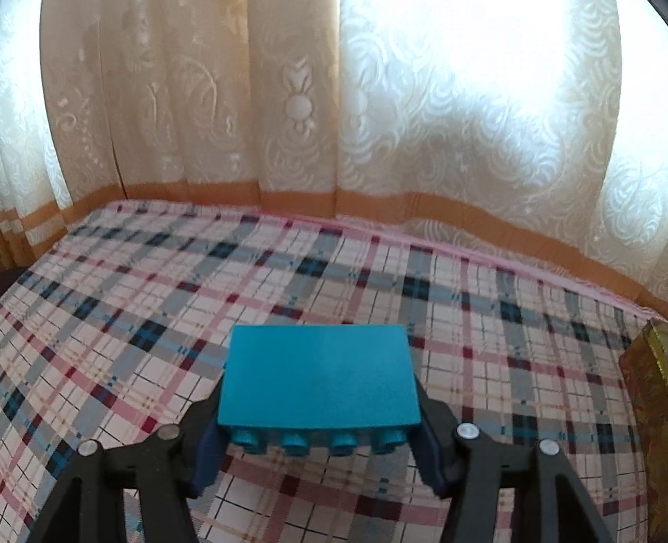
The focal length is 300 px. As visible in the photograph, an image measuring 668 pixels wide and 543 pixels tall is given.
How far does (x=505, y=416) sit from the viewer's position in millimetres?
135

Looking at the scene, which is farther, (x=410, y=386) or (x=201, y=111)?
(x=201, y=111)

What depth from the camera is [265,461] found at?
11.3cm

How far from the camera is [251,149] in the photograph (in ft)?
0.959

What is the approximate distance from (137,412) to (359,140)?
0.273 m

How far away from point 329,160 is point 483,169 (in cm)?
15.6

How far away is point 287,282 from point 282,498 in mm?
152

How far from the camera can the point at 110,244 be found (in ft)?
0.853

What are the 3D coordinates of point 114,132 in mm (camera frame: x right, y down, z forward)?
(-289, -198, 284)

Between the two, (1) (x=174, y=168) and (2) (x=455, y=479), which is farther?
(1) (x=174, y=168)

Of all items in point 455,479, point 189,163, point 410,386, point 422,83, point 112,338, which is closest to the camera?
point 455,479

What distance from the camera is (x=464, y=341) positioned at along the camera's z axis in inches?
7.15

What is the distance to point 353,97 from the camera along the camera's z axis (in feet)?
0.755

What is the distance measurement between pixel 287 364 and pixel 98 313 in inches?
7.57

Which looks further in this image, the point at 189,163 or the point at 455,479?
the point at 189,163

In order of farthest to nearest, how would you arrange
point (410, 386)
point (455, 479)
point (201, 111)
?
point (201, 111) > point (410, 386) > point (455, 479)

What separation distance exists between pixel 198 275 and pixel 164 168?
21.1 centimetres

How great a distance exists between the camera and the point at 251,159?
0.300 metres

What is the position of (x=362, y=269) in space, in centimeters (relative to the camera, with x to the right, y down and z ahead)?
(2.3, -0.2, 23.8)

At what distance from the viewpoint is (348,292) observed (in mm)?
215

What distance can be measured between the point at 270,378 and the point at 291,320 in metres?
0.104

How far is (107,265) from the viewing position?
9.04 inches

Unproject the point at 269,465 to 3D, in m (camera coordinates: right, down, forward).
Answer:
(-0.029, 0.088, 0.112)
